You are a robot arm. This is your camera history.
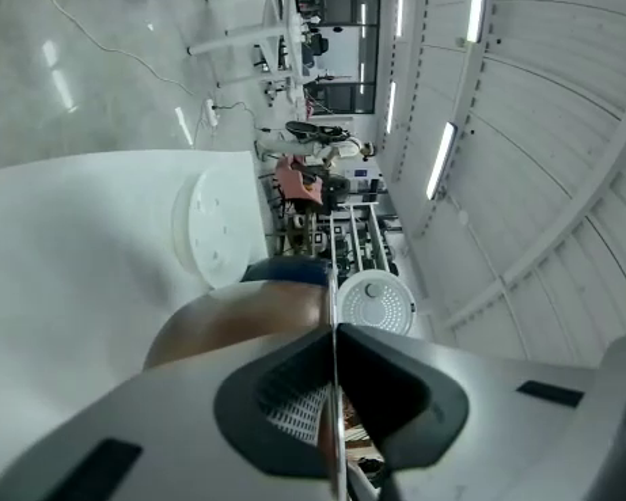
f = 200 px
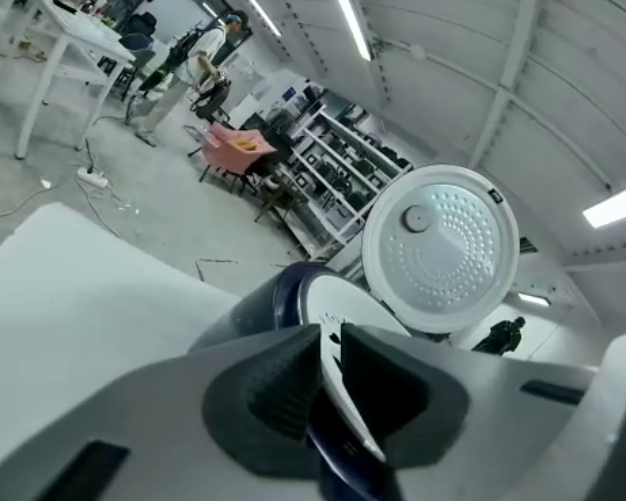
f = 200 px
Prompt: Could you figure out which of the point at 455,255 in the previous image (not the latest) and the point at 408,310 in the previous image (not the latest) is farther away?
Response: point at 455,255 in the previous image (not the latest)

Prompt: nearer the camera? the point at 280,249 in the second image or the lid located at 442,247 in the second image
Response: lid located at 442,247 in the second image

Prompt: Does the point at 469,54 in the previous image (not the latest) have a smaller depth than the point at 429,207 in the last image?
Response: Nope

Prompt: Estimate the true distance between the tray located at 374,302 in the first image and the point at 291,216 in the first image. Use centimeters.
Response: 301

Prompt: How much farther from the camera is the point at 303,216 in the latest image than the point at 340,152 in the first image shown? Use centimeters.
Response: 58

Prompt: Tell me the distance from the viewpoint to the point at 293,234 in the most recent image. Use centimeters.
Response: 300

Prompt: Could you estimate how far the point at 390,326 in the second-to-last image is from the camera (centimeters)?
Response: 60

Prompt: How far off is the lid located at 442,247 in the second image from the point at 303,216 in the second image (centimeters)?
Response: 277

